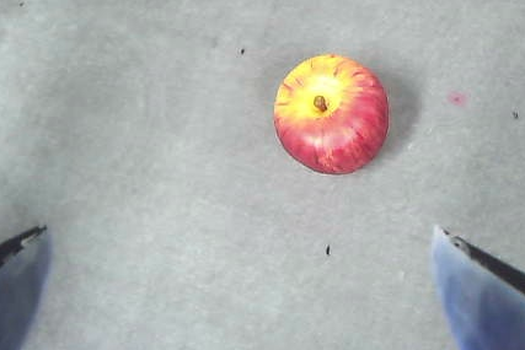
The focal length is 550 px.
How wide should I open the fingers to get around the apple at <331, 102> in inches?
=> 2.7 inches
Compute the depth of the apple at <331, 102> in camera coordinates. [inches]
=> 13.1 inches
